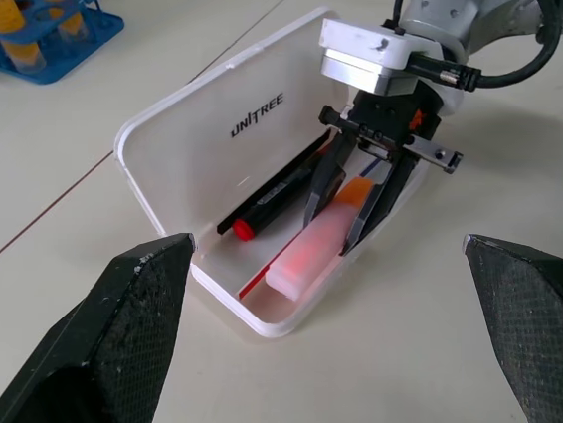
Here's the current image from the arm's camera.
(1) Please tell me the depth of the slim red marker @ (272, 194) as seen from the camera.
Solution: approximately 0.286 meters
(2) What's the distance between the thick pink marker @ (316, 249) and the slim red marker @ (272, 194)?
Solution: approximately 0.057 meters
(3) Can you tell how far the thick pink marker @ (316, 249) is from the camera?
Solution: approximately 0.254 meters
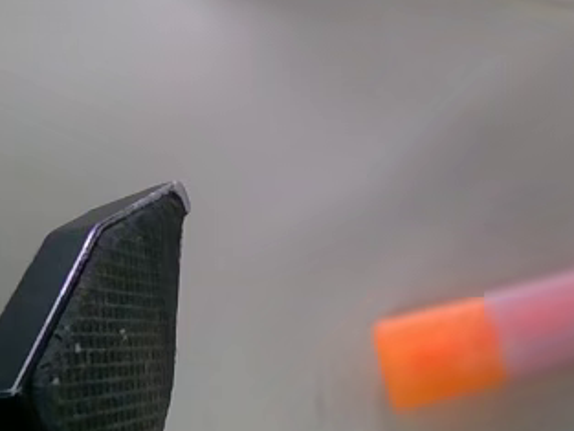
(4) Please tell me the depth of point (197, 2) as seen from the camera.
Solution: approximately 0.301 meters
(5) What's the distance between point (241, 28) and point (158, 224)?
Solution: approximately 0.213 meters
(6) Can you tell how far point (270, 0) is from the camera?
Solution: approximately 0.299 meters
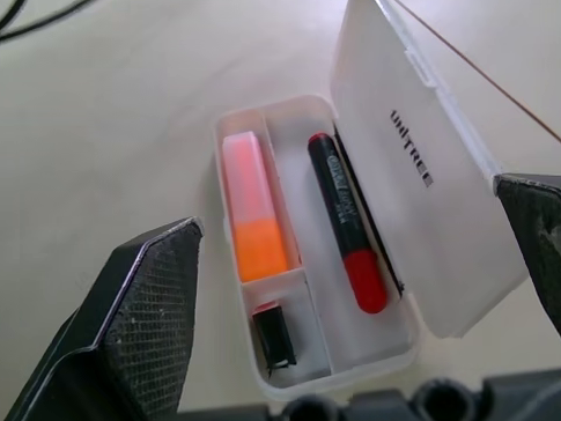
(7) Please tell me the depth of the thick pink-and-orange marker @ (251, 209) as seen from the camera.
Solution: approximately 0.279 meters
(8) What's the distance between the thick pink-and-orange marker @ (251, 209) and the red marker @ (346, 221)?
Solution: approximately 0.058 meters
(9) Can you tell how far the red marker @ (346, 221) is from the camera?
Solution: approximately 0.263 meters
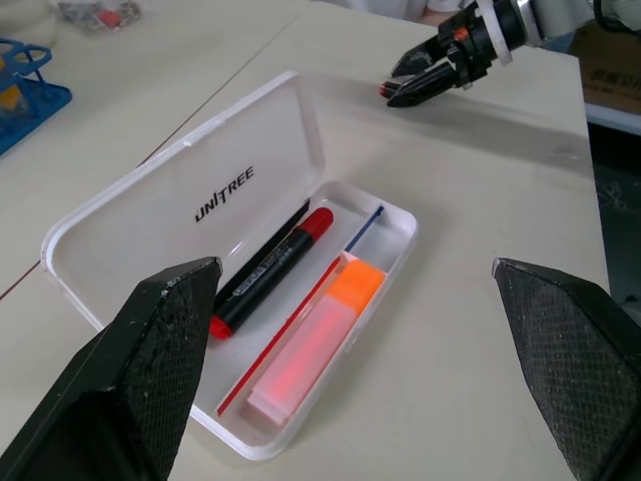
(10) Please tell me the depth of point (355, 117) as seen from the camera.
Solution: approximately 0.408 meters
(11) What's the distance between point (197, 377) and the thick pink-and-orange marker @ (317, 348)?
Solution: approximately 0.155 meters
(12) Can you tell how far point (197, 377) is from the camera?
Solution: approximately 0.085 meters
